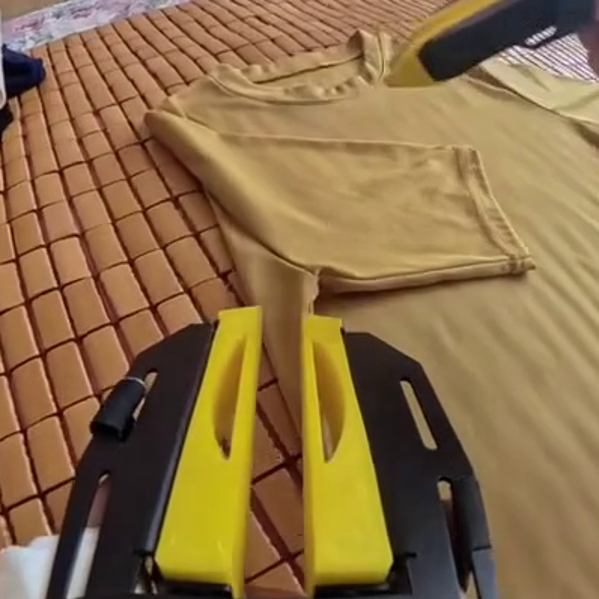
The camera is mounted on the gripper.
- estimated depth of the spot at (148, 116): 31.9 cm.
- the spot at (199, 30) camera range: 43.8 cm.
- est. distance the spot at (113, 355) to the spot at (551, 297): 27.2 cm.
- Distance (the spot at (42, 91), the spot at (497, 480)): 50.9 cm.
- true distance the spot at (148, 116) to the spot at (529, 282): 31.6 cm.
- the spot at (529, 282) vs the spot at (113, 355) farther: The spot at (529, 282).
- distance to the spot at (42, 91) minus distance to the spot at (551, 297): 10.8 cm.
